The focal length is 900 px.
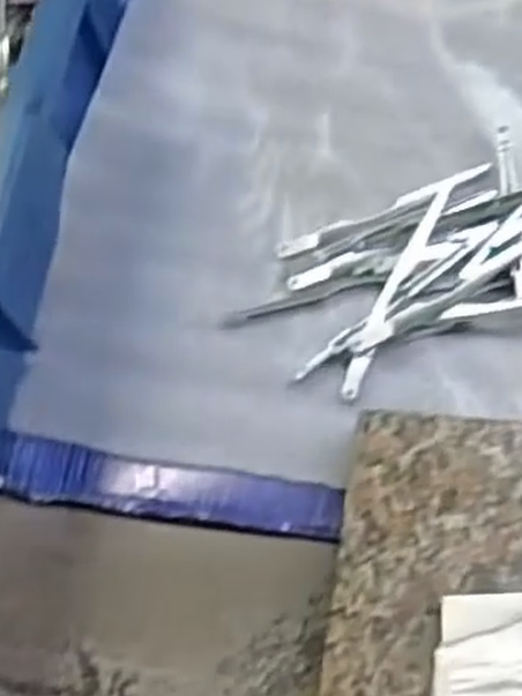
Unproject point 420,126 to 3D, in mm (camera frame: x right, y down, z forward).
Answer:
(76, -105, 419)

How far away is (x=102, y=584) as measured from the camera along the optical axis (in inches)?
14.12

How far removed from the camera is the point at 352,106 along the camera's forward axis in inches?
16.87

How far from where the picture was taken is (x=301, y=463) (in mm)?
355

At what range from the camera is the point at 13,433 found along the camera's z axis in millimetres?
386

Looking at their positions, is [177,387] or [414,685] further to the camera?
[177,387]

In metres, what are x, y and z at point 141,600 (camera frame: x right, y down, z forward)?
(-0.044, 0.096, 0.353)

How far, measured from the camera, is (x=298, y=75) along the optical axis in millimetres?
436

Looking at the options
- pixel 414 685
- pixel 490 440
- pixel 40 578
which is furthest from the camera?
pixel 40 578

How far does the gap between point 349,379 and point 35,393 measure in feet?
0.430

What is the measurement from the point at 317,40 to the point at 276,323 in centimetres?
15.2

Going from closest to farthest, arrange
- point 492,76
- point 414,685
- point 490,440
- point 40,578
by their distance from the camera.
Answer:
point 414,685 < point 490,440 < point 40,578 < point 492,76

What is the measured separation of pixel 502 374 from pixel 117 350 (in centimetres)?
16.3

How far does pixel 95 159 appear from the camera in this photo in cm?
42.0

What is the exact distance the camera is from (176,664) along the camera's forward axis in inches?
13.38

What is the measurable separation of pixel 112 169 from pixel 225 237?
0.061 meters

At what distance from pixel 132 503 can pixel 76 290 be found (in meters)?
0.100

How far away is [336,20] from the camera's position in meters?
0.443

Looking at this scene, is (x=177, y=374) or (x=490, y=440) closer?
(x=490, y=440)

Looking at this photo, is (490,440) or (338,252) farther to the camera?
(338,252)

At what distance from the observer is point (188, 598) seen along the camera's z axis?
0.349m

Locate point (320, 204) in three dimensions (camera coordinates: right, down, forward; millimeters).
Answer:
(28, -66, 412)

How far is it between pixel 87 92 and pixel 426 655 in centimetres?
28.9
